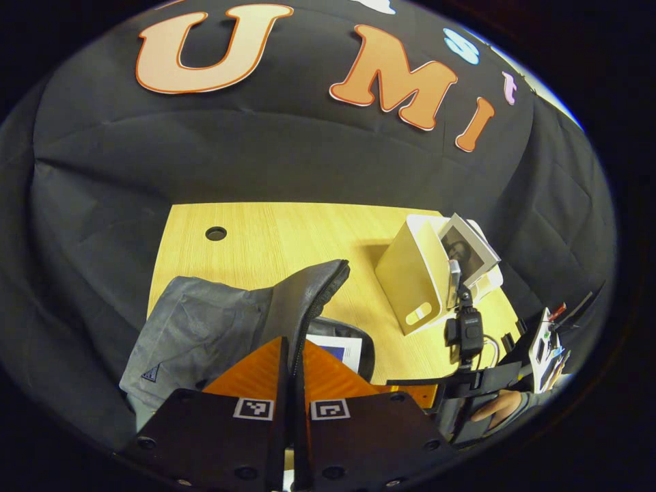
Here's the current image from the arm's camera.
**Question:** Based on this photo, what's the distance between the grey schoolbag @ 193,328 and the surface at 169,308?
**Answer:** 6.4 cm.

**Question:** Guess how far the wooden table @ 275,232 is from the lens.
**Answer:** 59.6 cm.

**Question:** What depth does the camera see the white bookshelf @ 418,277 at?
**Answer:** 45.2 cm.

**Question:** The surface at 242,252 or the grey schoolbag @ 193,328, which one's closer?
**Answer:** The grey schoolbag @ 193,328.

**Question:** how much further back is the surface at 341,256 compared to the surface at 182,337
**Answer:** 33.0 cm.

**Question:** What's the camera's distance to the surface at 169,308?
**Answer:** 30.3 cm.

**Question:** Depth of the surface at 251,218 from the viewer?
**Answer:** 60.8 cm.

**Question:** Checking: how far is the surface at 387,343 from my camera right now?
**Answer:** 45.2 cm.

